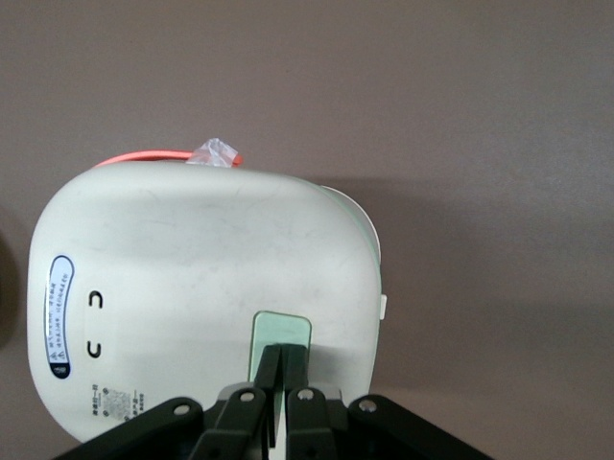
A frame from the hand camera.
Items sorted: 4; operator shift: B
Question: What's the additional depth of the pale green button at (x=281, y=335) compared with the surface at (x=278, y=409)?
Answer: about 1.1 inches

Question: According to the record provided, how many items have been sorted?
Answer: 4 items

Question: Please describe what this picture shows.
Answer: A white, rounded plastic object with a pale green tab, a blue-and-white label and an orange cord-like strip at its top edge lies against a plain brownish surface, with a black gripper in the foreground.

